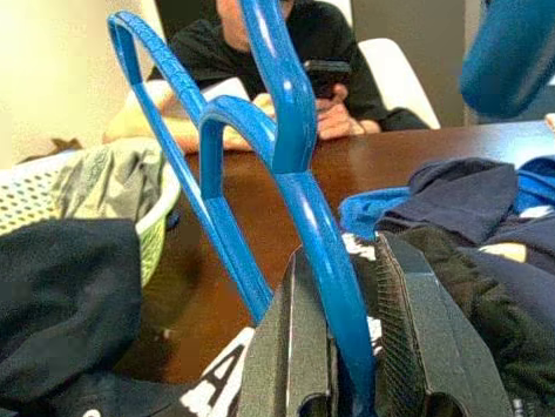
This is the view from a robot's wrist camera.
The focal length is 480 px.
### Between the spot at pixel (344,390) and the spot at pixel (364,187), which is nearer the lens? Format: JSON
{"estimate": "spot at pixel (344,390)"}

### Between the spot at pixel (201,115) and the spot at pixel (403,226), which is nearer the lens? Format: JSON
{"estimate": "spot at pixel (201,115)"}

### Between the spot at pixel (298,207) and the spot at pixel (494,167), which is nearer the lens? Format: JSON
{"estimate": "spot at pixel (298,207)"}

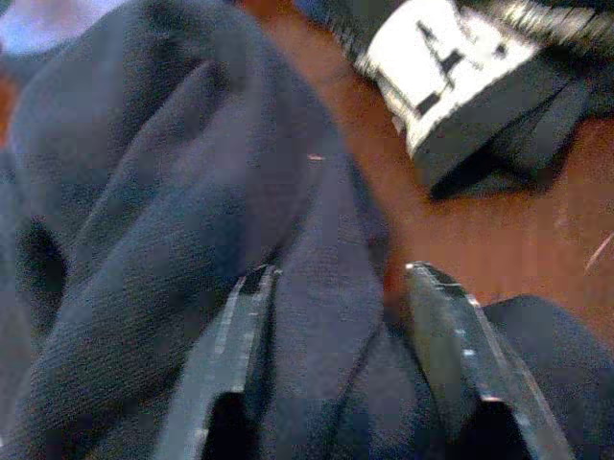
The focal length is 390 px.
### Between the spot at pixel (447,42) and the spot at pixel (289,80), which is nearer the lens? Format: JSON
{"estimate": "spot at pixel (289,80)"}

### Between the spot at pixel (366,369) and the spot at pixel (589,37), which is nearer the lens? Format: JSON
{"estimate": "spot at pixel (366,369)"}

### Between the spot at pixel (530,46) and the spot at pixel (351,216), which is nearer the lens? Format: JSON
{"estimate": "spot at pixel (351,216)"}

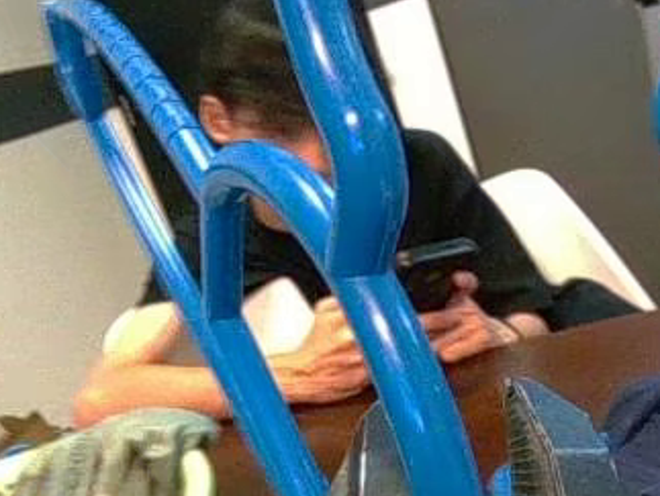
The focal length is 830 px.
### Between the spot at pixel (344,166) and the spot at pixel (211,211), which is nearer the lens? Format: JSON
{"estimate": "spot at pixel (344,166)"}

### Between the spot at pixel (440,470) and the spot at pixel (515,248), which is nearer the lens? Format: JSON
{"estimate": "spot at pixel (440,470)"}

